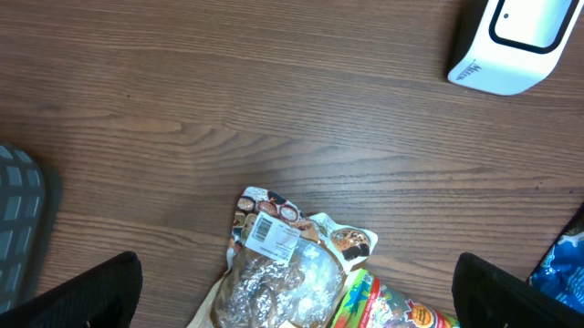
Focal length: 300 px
farther from lens, the point at (466,302) or the point at (119,101): the point at (119,101)
the point at (235,82) camera range: 0.358 meters
the point at (272,174) distance from viewpoint: 0.349 meters
the point at (389,211) observed depth: 0.346 meters
the point at (183,231) range from camera: 0.341 meters
the point at (397,187) distance to camera: 0.349 meters
